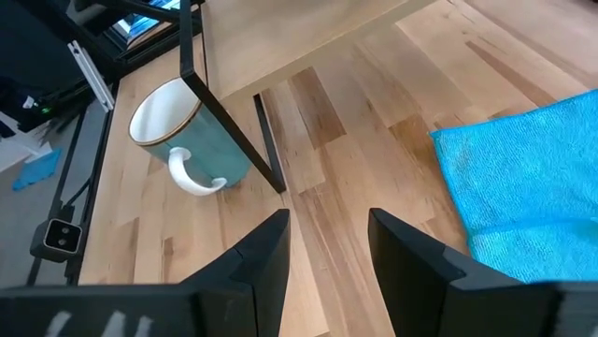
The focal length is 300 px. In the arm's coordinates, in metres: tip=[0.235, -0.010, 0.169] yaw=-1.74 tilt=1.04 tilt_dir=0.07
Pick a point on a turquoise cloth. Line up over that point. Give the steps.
Turquoise cloth: pixel (518, 160)
Spot straight below the gripper: (401, 315)
Gap right in the picture ~ 0.125 m
Gap up in the picture ~ 0.117 m
Picture right, in the arm's axes = (cos(yaw), sin(yaw)) = (cos(-1.74), sin(-1.74)) = (-0.168, -0.986)
Picture up, in the arm's axes = (-sin(yaw), cos(yaw)) = (0.986, -0.168)
Move = gap right * picture right + gap up * picture up = 0.125 * (-0.168, -0.986) + 0.117 * (0.986, -0.168) = (0.094, -0.143) m
Goal = tip + move = (0.235, -0.010) + (0.094, -0.143) = (0.329, -0.153) m
Length of the move = sqrt(0.094**2 + (-0.143)**2) = 0.171 m
Lined up to begin with (within 0.02 m)? 0.171 >= 0.02, so no
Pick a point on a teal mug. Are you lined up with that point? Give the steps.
Teal mug: pixel (175, 127)
Spot straight below the gripper: (401, 315)
Gap right in the picture ~ -0.170 m
Gap up in the picture ~ 0.159 m
Picture right, in the arm's axes = (cos(yaw), sin(yaw)) = (cos(-1.74), sin(-1.74)) = (-0.168, -0.986)
Picture up, in the arm's axes = (-sin(yaw), cos(yaw)) = (0.986, -0.168)
Move = gap right * picture right + gap up * picture up = -0.170 * (-0.168, -0.986) + 0.159 * (0.986, -0.168) = (0.185, 0.141) m
Goal = tip + move = (0.235, -0.010) + (0.185, 0.141) = (0.420, 0.131) m
Length of the move = sqrt(0.185**2 + 0.141**2) = 0.233 m
Lined up (within 0.02 m)? 0.233 >= 0.02, so no
